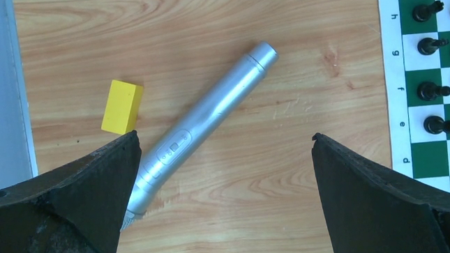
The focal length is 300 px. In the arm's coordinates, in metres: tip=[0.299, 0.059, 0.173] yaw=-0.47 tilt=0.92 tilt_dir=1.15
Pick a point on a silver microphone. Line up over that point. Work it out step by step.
Silver microphone: pixel (187, 135)
Where the gripper would land: (234, 125)
Gap right in the image ≈ -0.043 m
Gap up in the image ≈ -0.010 m
Image right, in the arm's axes = (cos(yaw), sin(yaw)) = (cos(-0.47), sin(-0.47)) = (0.892, -0.453)
Image up, in the arm's axes = (-sin(yaw), cos(yaw)) = (0.453, 0.892)
Move = gap right · image right + gap up · image up = -0.043 · (0.892, -0.453) + (-0.010) · (0.453, 0.892) = (-0.043, 0.011) m
Target = tip + move = (0.299, 0.059) + (-0.043, 0.011) = (0.256, 0.070) m
Length of the move = √((-0.043)² + 0.011²) = 0.044 m
Already lined up (within 0.02 m)? 0.044 ≥ 0.02, so no
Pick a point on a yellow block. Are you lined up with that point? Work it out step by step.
Yellow block: pixel (119, 120)
Where the gripper would land: (234, 125)
Gap right in the image ≈ -0.110 m
Gap up in the image ≈ 0.003 m
Image right, in the arm's axes = (cos(yaw), sin(yaw)) = (cos(-0.47), sin(-0.47)) = (0.892, -0.453)
Image up, in the arm's axes = (-sin(yaw), cos(yaw)) = (0.453, 0.892)
Move = gap right · image right + gap up · image up = -0.110 · (0.892, -0.453) + 0.003 · (0.453, 0.892) = (-0.097, 0.053) m
Target = tip + move = (0.299, 0.059) + (-0.097, 0.053) = (0.202, 0.112) m
Length of the move = √((-0.097)² + 0.053²) = 0.111 m
Lined up (within 0.02 m)? 0.111 ≥ 0.02, so no
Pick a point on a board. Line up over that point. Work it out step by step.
Board: pixel (427, 153)
Where the gripper would land: (234, 125)
Gap right in the image ≈ 0.197 m
Gap up in the image ≈ -0.026 m
Image right, in the arm's axes = (cos(yaw), sin(yaw)) = (cos(-0.47), sin(-0.47)) = (0.892, -0.453)
Image up, in the arm's axes = (-sin(yaw), cos(yaw)) = (0.453, 0.892)
Move = gap right · image right + gap up · image up = 0.197 · (0.892, -0.453) + (-0.026) · (0.453, 0.892) = (0.164, -0.112) m
Target = tip + move = (0.299, 0.059) + (0.164, -0.112) = (0.463, -0.053) m
Length of the move = √(0.164² + (-0.112)²) = 0.199 m
Already lined up (within 0.02 m)? 0.199 ≥ 0.02, so no
